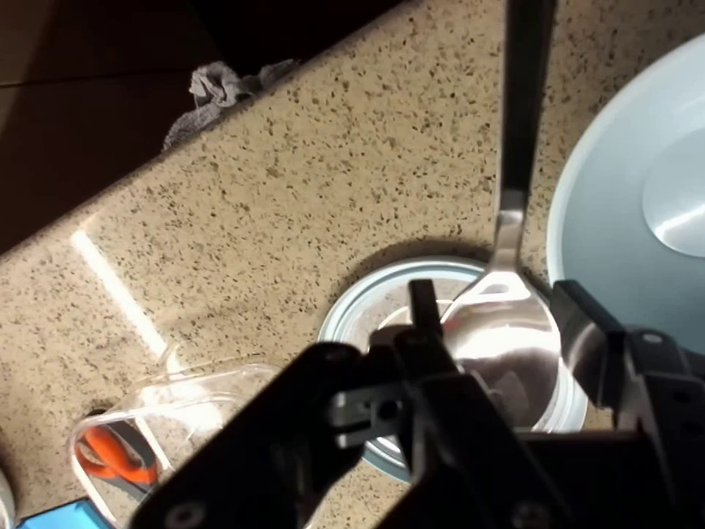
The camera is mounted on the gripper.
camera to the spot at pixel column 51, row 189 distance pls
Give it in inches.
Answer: 25.8 inches
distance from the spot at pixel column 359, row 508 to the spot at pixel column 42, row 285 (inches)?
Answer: 12.4 inches
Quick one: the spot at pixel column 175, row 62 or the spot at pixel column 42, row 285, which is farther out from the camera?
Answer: the spot at pixel column 175, row 62
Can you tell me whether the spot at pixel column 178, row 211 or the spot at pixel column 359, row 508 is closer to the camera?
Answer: the spot at pixel column 178, row 211
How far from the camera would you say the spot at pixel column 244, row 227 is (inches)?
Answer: 15.0 inches
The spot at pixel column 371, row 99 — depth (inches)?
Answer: 12.6 inches
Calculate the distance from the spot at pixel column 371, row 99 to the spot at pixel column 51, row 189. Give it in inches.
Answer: 19.2 inches
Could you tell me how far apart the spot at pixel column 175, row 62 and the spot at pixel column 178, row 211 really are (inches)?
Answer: 26.4 inches
